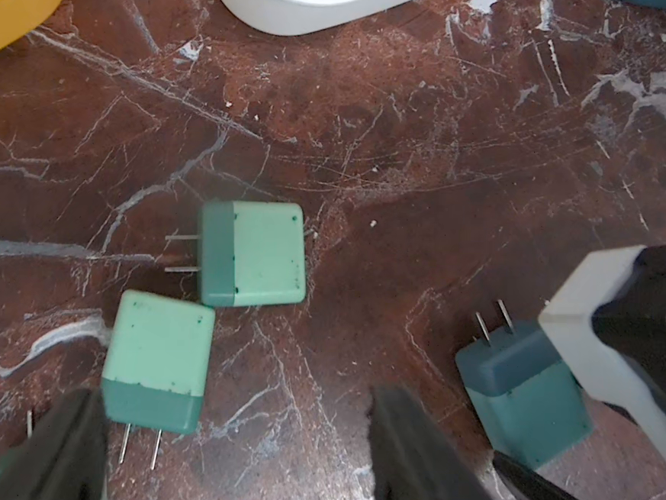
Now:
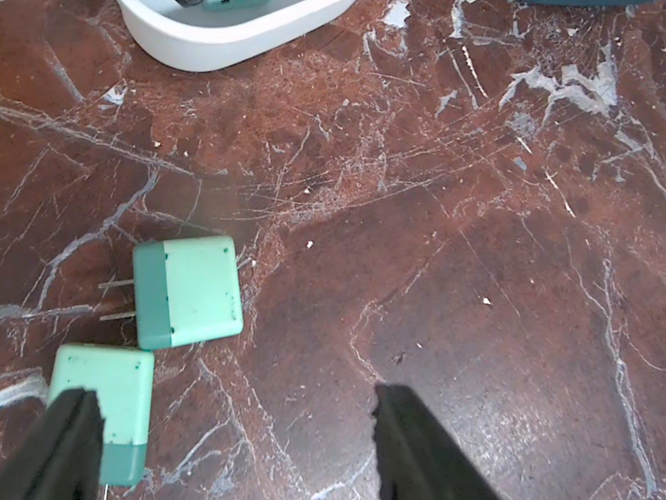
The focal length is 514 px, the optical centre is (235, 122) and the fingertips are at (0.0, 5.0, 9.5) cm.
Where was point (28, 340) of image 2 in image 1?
[91, 281]
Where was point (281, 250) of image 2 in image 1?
[344, 226]
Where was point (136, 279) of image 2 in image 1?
[203, 235]
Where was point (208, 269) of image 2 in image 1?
[275, 234]
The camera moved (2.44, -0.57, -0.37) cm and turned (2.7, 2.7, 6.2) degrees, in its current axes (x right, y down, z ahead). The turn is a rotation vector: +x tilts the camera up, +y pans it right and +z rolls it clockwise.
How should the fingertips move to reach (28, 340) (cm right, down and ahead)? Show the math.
Match in image 1: (91, 281)
Lens distortion: small
With the camera's turn undone = (91, 281) rotated by (-2.7, -2.7, -6.2) degrees = (82, 327)
Parallax in x = 82 - 28 = 54 px
Pixels from centre = 82 - 235 = -153 px
Depth = (focal length · move right - pixels from centre · move ahead) / parallax = (514 · 2.44 - (-153) · (-0.37)) / 54 = (1254.16 - 56.61) / 54 = 1197.55 / 54 = 22.2 cm
Right of the camera ≈ -9.0 cm
Down from the camera ≈ 8.8 cm
Offset = (right, down, depth) - fingertips = (-9.0, 8.8, 22.2) - (0.0, 5.0, 9.5) = (-9.0, 3.8, 12.7) cm
Between the fingers? no
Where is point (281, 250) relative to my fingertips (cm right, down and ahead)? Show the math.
Match in image 1: (344, 226)
Lens distortion: small
With the camera's turn undone = (344, 226) rotated by (-2.7, -2.7, -6.2) degrees = (332, 239)
Parallax in x = 332 - 281 = 51 px
Pixels from centre = 332 - 235 = 97 px
Depth = (focal length · move right - pixels from centre · move ahead) / parallax = (514 · 2.44 - 97 · (-0.37)) / 51 = (1254.16 - (-35.89)) / 51 = 1290.05 / 51 = 25.3 cm
Right of the camera ≈ 2.3 cm
Down from the camera ≈ 5.9 cm
Offset = (right, down, depth) - fingertips = (2.3, 5.9, 25.3) - (0.0, 5.0, 9.5) = (2.3, 0.9, 15.8) cm
Between the fingers? no
